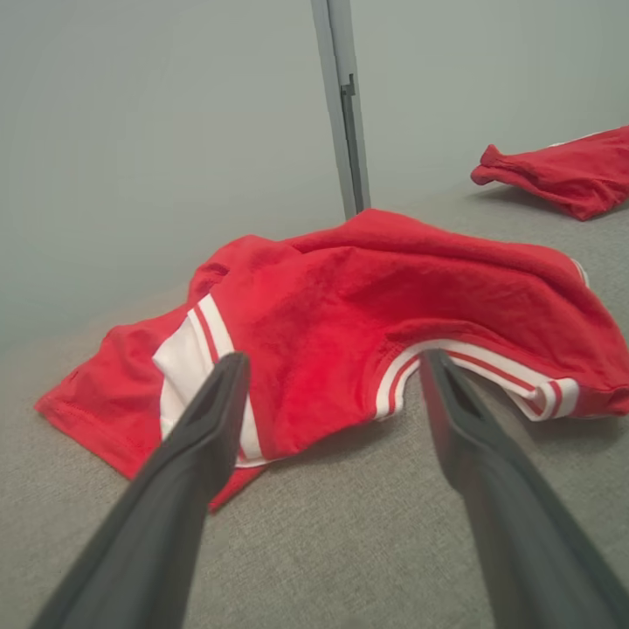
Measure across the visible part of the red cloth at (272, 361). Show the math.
Actual size ≈ 32.5 cm
Endpoints: (45, 414), (589, 289)
Apparent size = √((589 - 45)² + (414 - 289)²) = 558 px
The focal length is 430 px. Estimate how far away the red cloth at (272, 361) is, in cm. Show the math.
Depth = focal length × actual size / apparent size = 430 × 32.5 / 558 = 25.0 cm
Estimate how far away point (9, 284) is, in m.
0.615
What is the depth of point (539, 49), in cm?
90.2
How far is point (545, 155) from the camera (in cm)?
43.7
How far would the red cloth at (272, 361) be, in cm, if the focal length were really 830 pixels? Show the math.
Depth = focal length × actual size / apparent size = 830 × 32.5 / 558 = 48.3 cm
